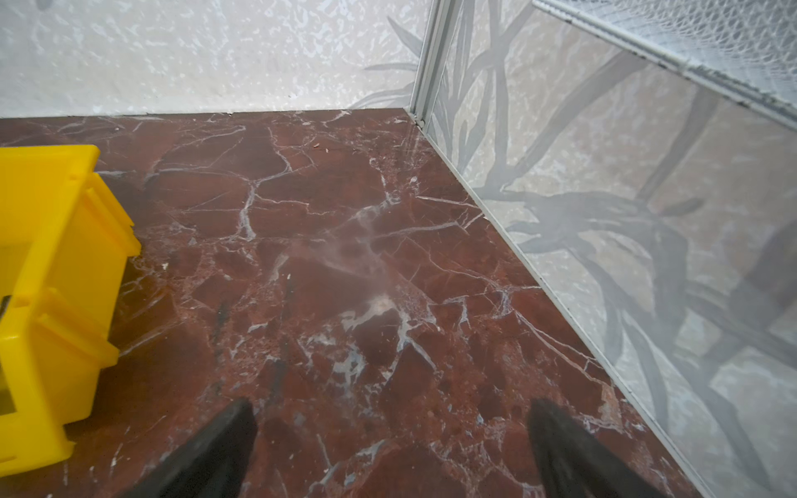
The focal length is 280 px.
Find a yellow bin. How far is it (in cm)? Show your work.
Position in the image: (67, 241)
Edges: (70, 145), (70, 455)
Size in the image = 455 - 145 = 310 px
Actual size ≈ 18.5 cm
Depth = focal length × actual size / size in the image = 280 × 18.5 / 310 = 16.7 cm
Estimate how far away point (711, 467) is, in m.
0.231
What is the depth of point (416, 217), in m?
0.334
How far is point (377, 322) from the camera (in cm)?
24.4
